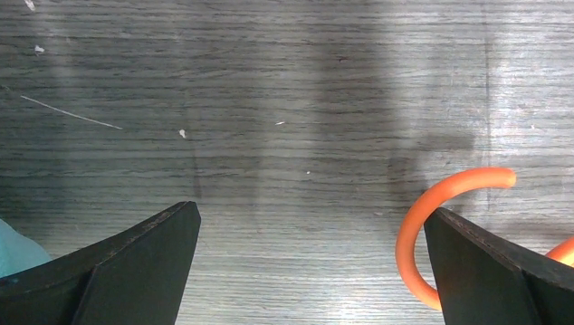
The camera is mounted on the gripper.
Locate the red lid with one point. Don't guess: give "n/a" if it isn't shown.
n/a
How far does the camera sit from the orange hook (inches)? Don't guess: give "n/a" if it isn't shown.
Around 5.5 in.
